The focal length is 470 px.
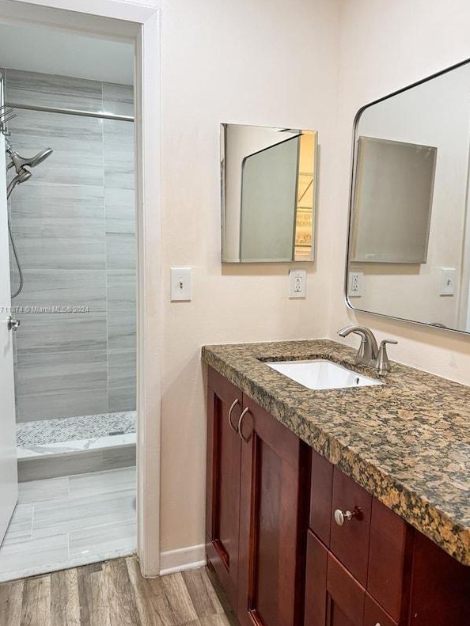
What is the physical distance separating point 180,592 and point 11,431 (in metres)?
1.08

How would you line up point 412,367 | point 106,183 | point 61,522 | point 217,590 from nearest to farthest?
point 412,367 → point 217,590 → point 61,522 → point 106,183

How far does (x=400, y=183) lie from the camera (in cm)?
155

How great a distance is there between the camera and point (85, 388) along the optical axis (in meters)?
3.23

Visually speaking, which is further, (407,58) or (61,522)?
(61,522)

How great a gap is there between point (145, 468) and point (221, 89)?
1.45 m

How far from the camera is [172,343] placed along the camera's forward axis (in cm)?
179

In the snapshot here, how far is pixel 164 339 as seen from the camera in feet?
5.84

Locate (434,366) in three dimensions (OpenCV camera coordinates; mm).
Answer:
(606, 163, 1432)

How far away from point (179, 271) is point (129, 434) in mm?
1513

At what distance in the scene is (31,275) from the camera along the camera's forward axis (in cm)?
303

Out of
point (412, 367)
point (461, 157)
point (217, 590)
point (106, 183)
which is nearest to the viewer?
point (461, 157)

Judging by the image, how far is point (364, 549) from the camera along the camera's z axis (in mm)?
866

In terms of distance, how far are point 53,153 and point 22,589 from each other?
2389mm

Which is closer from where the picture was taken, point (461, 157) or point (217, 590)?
point (461, 157)

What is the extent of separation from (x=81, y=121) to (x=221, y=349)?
206 cm

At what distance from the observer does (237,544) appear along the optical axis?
1532mm

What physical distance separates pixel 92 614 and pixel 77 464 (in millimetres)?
1105

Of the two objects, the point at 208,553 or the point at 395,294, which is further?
the point at 208,553

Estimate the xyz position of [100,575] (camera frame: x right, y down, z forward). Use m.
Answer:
(-0.53, 1.03, 1.87)

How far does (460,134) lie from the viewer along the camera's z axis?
1294mm

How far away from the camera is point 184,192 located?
5.71ft

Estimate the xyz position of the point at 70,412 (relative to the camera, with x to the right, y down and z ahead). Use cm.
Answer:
(-112, 67, 322)
